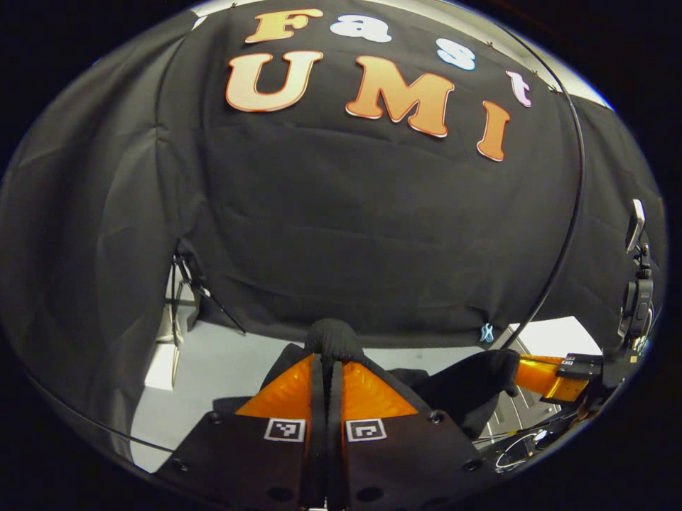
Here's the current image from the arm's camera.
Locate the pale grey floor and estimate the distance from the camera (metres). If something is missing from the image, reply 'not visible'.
214,369, 0.735 metres

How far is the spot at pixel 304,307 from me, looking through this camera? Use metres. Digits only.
1.004

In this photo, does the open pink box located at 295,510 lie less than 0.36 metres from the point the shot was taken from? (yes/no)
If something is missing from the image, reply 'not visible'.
not visible

